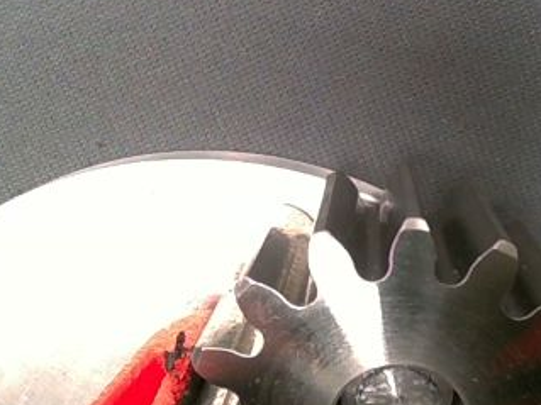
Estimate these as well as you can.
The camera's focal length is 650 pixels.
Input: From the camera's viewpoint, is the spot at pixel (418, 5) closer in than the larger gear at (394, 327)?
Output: nope
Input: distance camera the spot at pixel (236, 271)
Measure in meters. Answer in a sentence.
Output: From the viewpoint of this photo, the spot at pixel (236, 271) is 0.106 meters away.
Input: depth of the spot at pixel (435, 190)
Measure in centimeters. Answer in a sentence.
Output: From the viewpoint of this photo, the spot at pixel (435, 190) is 10.5 centimeters away.
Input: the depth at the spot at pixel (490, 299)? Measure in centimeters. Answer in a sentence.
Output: Relative to the camera, the spot at pixel (490, 299) sits at a depth of 7.1 centimeters.
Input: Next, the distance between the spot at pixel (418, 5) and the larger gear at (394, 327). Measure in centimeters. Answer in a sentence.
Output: The real-world distance between the spot at pixel (418, 5) and the larger gear at (394, 327) is approximately 5.2 centimeters.
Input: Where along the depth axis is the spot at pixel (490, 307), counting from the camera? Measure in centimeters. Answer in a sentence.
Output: Looking through the camera, the spot at pixel (490, 307) is about 7.1 centimeters away.
